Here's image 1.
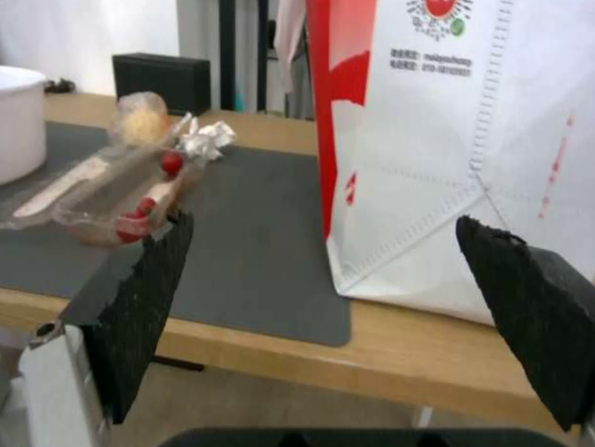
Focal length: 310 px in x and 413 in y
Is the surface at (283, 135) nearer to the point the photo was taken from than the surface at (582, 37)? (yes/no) No.
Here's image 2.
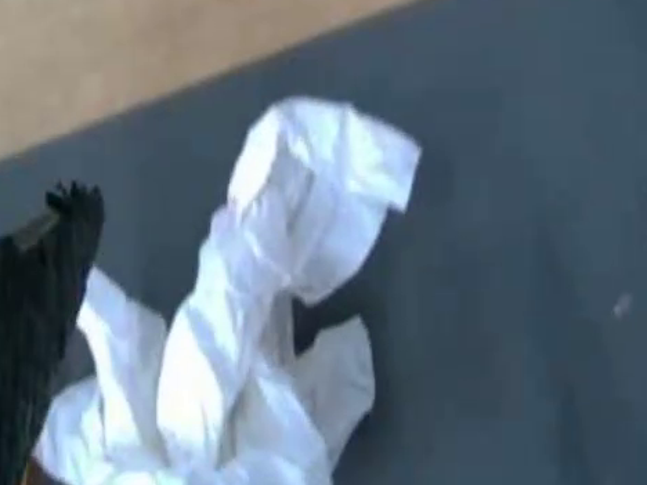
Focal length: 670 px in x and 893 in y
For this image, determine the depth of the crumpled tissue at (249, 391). 15.4 centimeters.
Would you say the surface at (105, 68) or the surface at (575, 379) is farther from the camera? The surface at (105, 68).
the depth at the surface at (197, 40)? 22.8 centimeters.
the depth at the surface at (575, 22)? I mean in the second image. 20.6 centimeters.
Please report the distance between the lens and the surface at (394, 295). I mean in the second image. 19.3 centimeters.
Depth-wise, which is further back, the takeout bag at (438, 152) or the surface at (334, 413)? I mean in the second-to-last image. The surface at (334, 413).
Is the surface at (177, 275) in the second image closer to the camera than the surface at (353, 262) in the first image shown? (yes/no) Yes.
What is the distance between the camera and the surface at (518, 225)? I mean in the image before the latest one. 24.9 centimeters.
